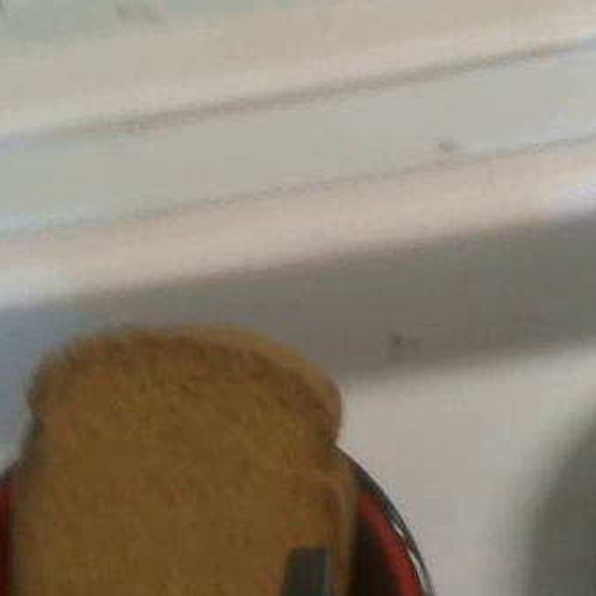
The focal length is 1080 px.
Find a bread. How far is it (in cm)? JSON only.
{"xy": [179, 463], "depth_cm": 30.8}
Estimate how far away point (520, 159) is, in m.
0.284
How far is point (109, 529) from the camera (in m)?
0.316
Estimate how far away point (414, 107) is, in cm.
40.0
